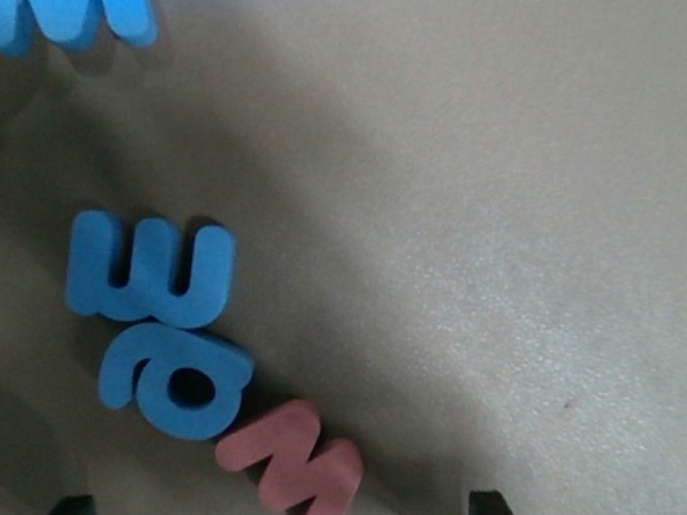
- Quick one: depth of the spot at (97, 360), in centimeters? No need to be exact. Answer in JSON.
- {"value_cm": 15}
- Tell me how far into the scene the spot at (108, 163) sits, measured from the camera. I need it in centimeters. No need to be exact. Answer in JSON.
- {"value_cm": 15}
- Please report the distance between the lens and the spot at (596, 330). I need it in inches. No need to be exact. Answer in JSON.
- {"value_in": 6}
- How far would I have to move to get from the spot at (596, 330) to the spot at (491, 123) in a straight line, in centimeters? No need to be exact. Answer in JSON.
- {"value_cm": 6}
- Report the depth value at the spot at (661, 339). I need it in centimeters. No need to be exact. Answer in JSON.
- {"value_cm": 15}
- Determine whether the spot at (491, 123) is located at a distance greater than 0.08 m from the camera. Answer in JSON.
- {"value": true}
